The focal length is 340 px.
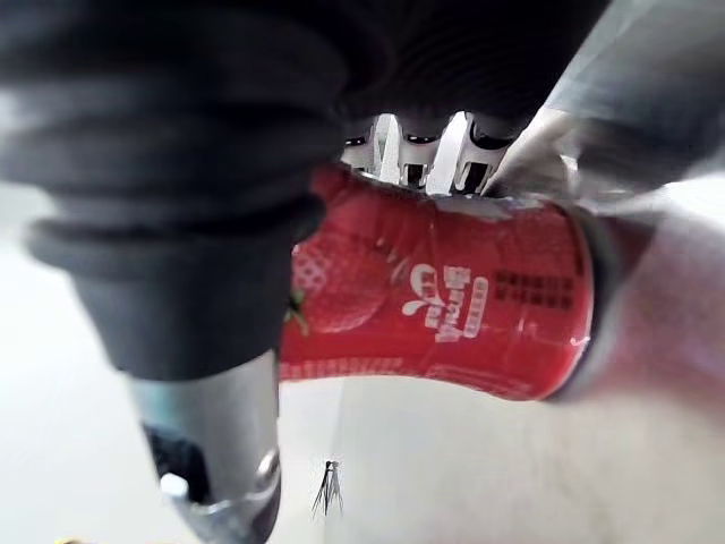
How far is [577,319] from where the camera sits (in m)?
0.090

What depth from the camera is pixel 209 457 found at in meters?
0.063

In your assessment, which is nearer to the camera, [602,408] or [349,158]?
[602,408]

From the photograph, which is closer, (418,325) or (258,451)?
(258,451)

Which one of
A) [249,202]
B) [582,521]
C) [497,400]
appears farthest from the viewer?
[497,400]

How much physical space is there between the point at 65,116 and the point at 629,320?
0.114 m

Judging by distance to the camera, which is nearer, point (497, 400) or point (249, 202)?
point (249, 202)

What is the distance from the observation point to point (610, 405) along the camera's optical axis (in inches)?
3.30

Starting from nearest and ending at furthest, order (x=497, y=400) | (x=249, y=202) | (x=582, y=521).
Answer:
(x=249, y=202)
(x=582, y=521)
(x=497, y=400)

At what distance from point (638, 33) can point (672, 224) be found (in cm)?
5.5

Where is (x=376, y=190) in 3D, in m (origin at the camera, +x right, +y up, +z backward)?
(0.006, 0.026, -0.094)

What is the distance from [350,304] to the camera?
0.285 ft

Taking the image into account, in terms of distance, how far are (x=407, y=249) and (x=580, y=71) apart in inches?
3.37

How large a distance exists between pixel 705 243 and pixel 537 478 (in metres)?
0.076

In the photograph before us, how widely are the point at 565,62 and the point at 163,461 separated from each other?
11.5 cm

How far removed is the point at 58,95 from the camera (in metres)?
0.040

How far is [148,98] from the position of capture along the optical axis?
0.040 metres

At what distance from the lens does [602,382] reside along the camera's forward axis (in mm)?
87

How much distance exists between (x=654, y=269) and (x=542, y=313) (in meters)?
0.025

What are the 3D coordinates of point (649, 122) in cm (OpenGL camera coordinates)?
(7.5, 4.1, -8.7)

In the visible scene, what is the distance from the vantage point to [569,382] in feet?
0.320

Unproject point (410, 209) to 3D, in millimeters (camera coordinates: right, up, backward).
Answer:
(16, 21, -94)

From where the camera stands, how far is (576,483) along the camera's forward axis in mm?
89
